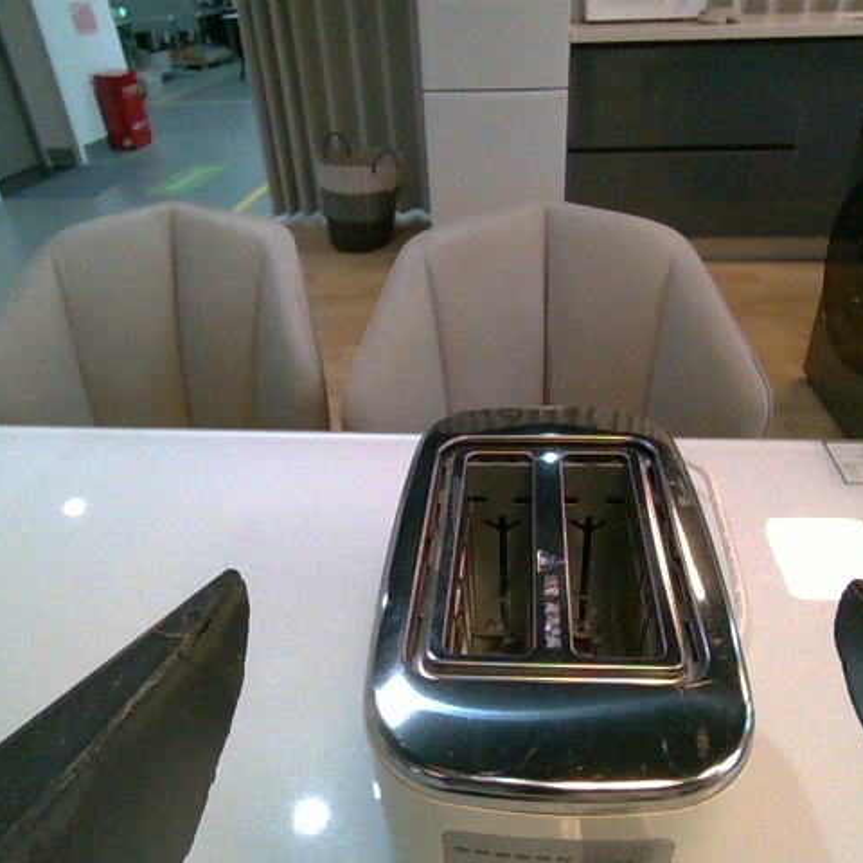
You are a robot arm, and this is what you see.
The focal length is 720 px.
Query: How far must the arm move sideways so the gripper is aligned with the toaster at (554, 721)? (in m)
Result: To be in line with the toaster at (554, 721), the fingertips should slide 0.018 metres right.
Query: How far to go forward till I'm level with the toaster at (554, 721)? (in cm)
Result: Ignoring sideways offset, the toaster at (554, 721) is ahead of the fingertips along the gripper's pointing direction by 9.7 centimetres.
